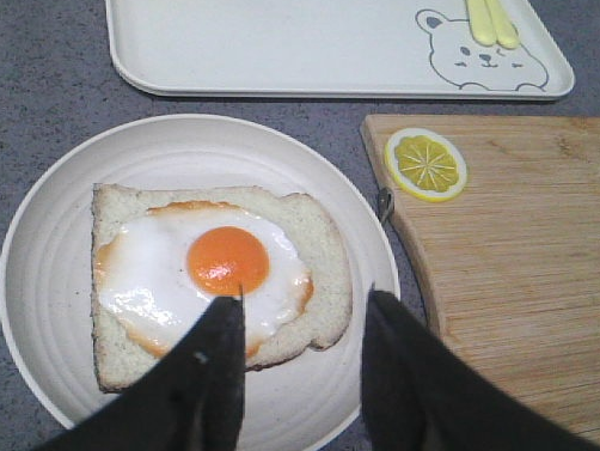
<question>Find the real distance, not the image one, between the surface at x=118, y=412 and the surface at x=150, y=35. Answer in inches. Number only.</question>
<answer>14.8</answer>
<question>If you measured straight from the surface at x=427, y=274 to the surface at x=482, y=105 with a ruler, what would you get in inches? Number only.</question>
<answer>7.3</answer>
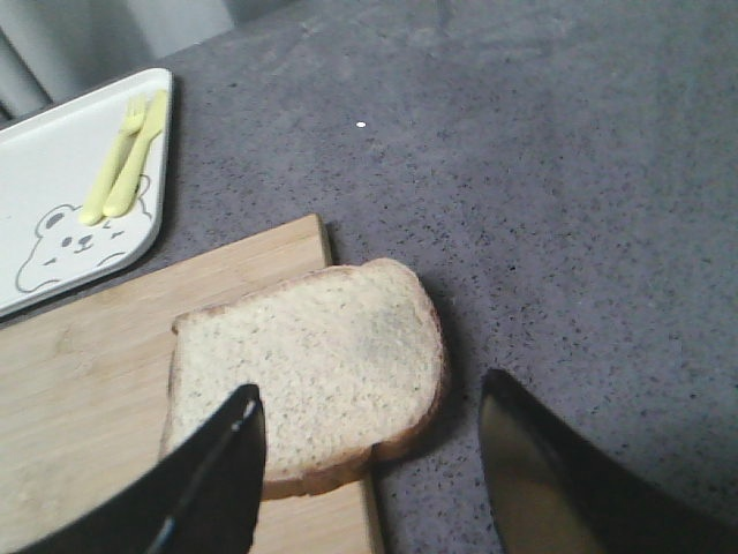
<question>Find the real distance, not the image one, between the surface at x=712, y=391 and the surface at x=451, y=245. Answer in inches. Number only.</question>
<answer>5.7</answer>
<question>If you measured straight from the surface at x=317, y=427 to the surface at x=412, y=361 with a ruler, what would you get in inches? Number only.</question>
<answer>1.9</answer>
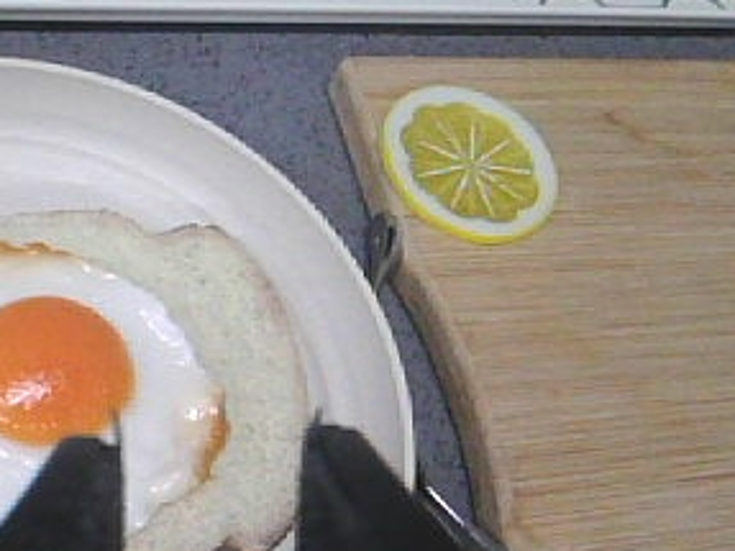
<question>Find the real distance, not the image one, between the surface at x=441, y=75 and the surface at x=19, y=75. Answer in inches. Number only.</question>
<answer>5.7</answer>
<question>If you measured straight from the surface at x=562, y=398 to the surface at x=423, y=306 with a ruler, what would you get in inches? Number only.</question>
<answer>1.8</answer>
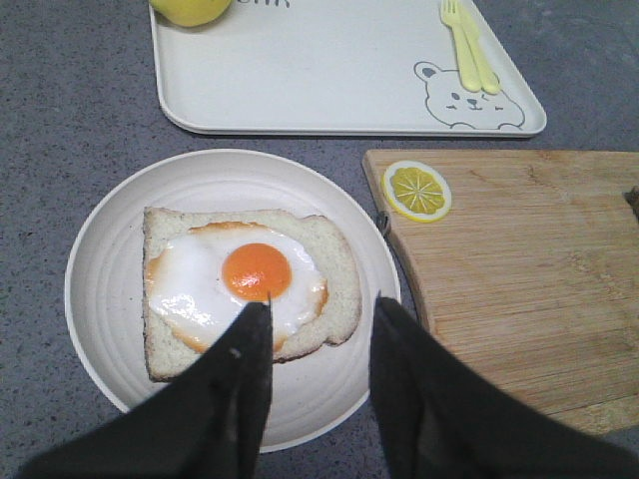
<question>Find the real distance, not the image one, between the surface at x=109, y=88 and the surface at x=607, y=393. Answer in inches. Number only.</question>
<answer>16.6</answer>
<question>If you measured straight from the surface at x=60, y=210 to the surface at x=239, y=256 with a ruler, what would you get in inches? Number only.</question>
<answer>4.7</answer>
